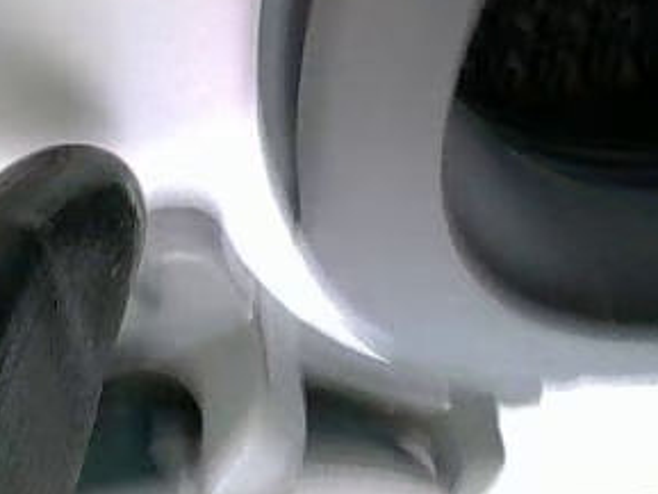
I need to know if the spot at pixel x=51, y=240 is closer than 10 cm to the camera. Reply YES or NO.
YES
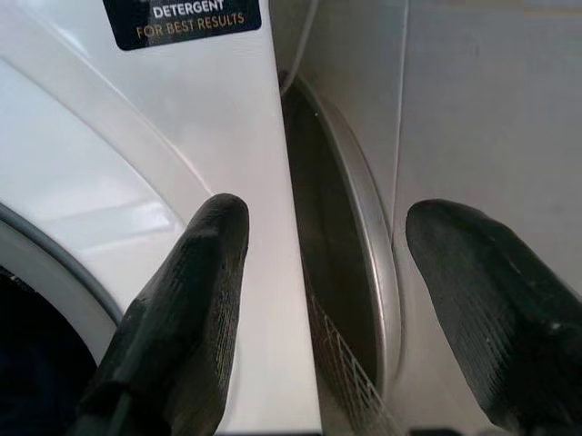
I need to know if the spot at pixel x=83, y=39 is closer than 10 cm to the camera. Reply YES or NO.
NO
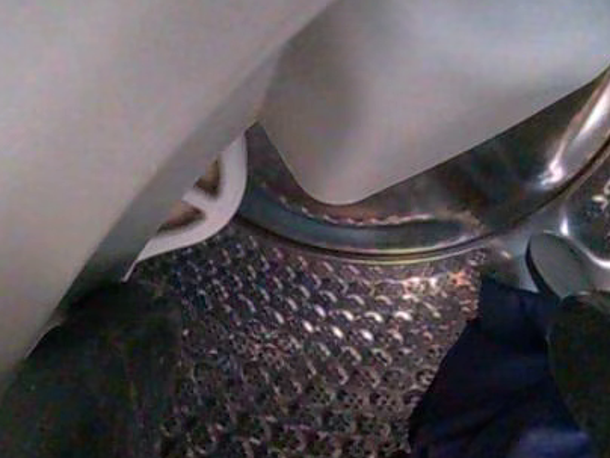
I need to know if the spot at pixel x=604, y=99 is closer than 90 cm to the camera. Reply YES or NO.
YES
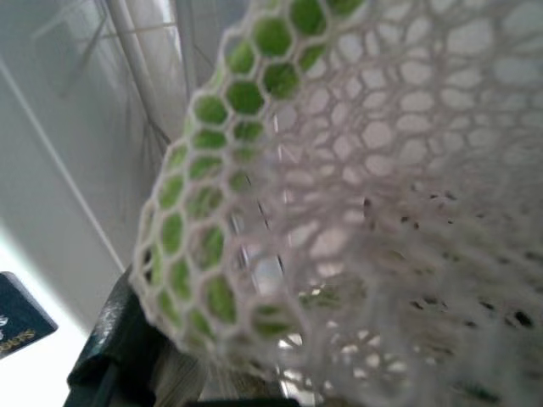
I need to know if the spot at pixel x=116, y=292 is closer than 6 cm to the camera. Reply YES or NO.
NO
